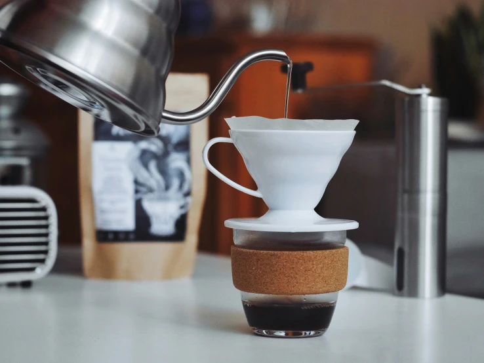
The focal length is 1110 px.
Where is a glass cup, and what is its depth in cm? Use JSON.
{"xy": [288, 305], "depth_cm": 83.4}
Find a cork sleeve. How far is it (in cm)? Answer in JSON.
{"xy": [289, 270], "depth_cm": 82.6}
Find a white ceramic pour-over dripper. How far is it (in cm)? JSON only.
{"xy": [287, 174], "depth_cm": 83.2}
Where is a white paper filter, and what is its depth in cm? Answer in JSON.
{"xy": [290, 124], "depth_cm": 83.4}
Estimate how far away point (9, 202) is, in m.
1.10
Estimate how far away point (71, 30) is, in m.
0.74
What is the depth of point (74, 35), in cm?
74.1
